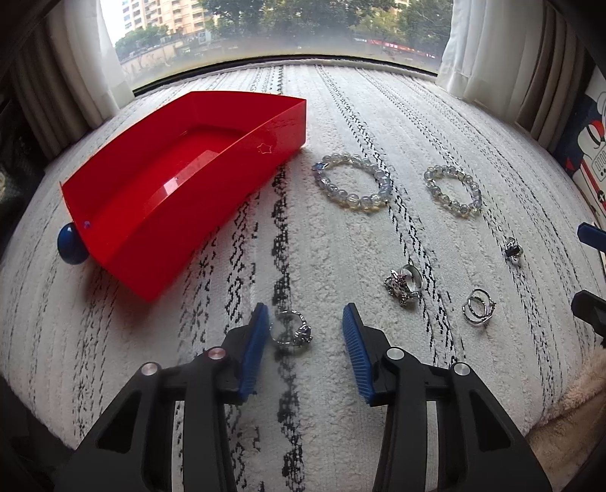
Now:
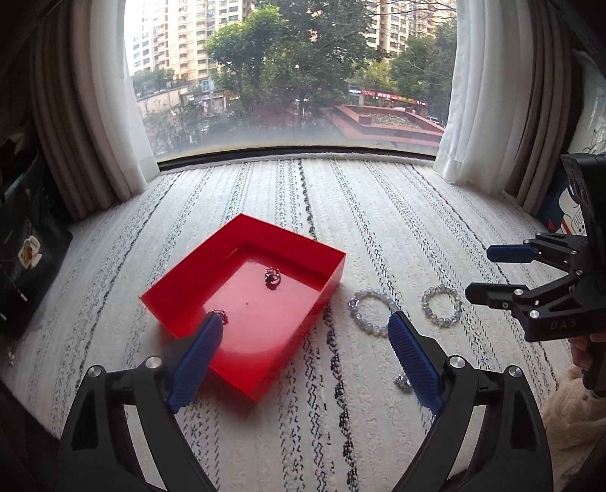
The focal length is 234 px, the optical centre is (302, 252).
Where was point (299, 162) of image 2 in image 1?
[281, 67]
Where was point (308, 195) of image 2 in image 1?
[283, 86]
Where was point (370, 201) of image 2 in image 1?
[358, 91]
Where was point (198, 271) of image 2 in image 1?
[133, 153]
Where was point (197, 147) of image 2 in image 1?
[173, 67]
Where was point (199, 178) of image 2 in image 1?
[170, 92]
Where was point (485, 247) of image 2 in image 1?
[501, 153]
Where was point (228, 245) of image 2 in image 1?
[174, 125]
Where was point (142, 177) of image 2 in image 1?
[113, 102]
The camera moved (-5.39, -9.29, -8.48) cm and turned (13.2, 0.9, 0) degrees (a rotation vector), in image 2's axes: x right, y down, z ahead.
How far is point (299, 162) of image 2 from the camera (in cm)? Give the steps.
In image 1: (281, 67)
Lens distortion: too large to triangulate
Depth ≈ 62.9 cm
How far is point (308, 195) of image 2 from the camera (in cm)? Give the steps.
In image 1: (283, 86)
Lens distortion: too large to triangulate
Depth ≈ 48.9 cm
